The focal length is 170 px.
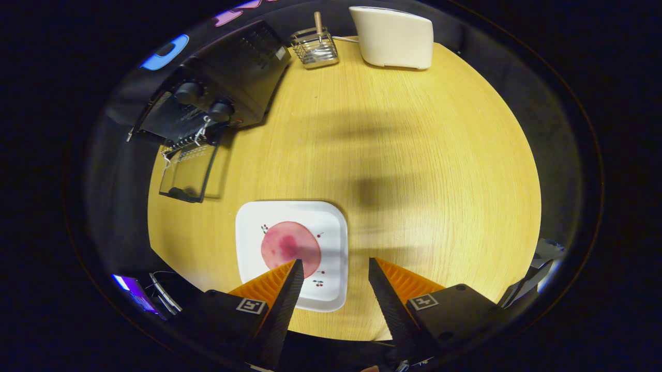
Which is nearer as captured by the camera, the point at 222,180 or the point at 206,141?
the point at 206,141

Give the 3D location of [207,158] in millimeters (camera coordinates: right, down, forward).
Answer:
(-265, -80, 269)

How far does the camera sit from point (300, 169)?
212 mm

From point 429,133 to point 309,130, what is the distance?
6.18 inches

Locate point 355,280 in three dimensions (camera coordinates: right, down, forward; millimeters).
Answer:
(24, 121, 178)

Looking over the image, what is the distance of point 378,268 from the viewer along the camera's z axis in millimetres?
118

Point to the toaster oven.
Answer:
(227, 82)

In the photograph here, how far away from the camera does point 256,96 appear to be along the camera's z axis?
197 millimetres

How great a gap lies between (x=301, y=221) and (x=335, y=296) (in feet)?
0.40

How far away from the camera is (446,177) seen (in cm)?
16.3

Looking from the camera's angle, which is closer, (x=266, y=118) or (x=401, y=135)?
(x=401, y=135)

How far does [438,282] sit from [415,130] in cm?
21.5

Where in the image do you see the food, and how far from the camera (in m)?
(289, 247), 0.202 m

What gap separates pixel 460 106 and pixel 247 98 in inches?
12.02

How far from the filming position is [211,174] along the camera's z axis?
0.877ft

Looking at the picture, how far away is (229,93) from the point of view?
5.71 inches

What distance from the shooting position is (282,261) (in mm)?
203

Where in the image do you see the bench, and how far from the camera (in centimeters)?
(414, 155), 17.6 centimeters

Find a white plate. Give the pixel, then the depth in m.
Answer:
[331, 227], 0.191 m

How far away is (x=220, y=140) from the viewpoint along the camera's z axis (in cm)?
21.8
